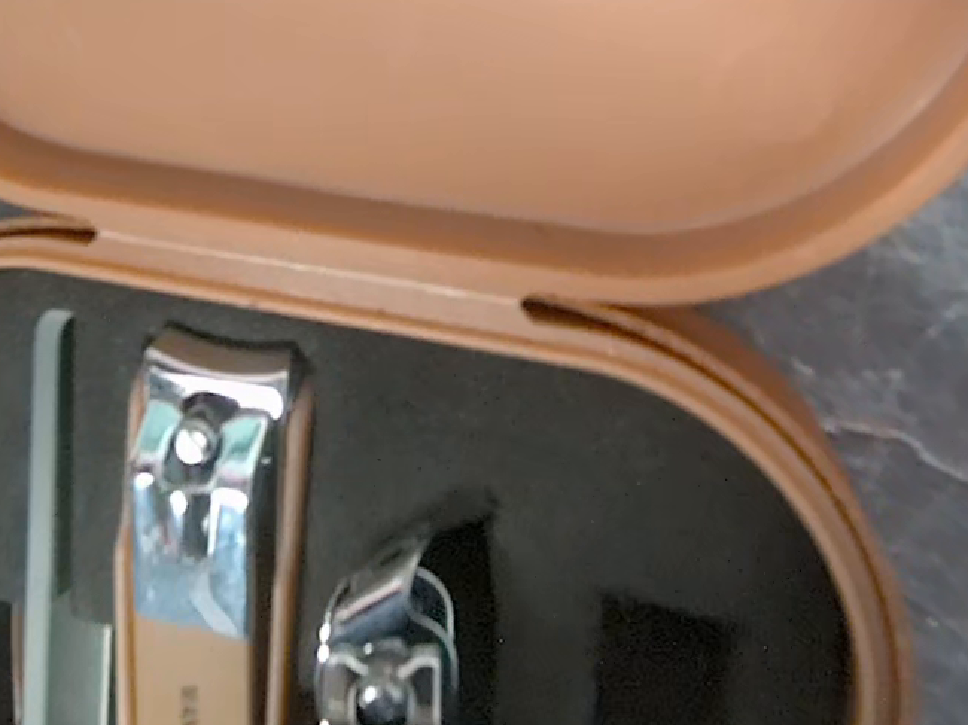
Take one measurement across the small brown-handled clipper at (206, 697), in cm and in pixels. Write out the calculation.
Actual span ~ 1.7 cm
Edge pixels: (119, 692), (283, 702)
Span in the image = sqrt((283 - 119)**2 + (702 - 692)**2) = 164 px
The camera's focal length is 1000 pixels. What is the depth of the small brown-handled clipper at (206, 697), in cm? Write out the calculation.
Distance = focal length * actual span / span in the image = 1000 * 1.7 / 164 = 10.4 cm
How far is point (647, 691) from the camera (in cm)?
9.1
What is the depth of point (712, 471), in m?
0.09
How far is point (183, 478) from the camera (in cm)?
9.6
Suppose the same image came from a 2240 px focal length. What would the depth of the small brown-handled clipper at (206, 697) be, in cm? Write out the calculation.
Distance = focal length * actual span / span in the image = 2240 * 1.7 / 164 = 23.2 cm
